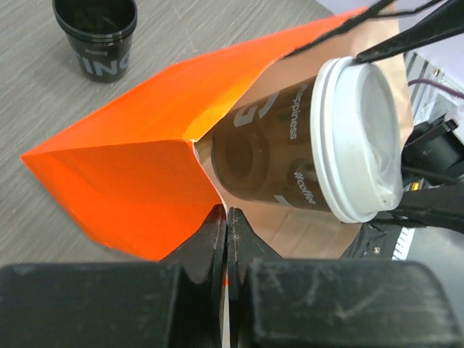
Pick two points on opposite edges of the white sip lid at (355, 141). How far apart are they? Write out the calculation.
Real size ≈ 8.2 cm
Opposite edges: (349, 57), (361, 222)
Size in pixels = sqrt((361 - 349)^2 + (222 - 57)^2) = 165 px
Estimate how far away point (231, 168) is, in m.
0.200
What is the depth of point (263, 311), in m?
0.033
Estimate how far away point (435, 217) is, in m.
0.154
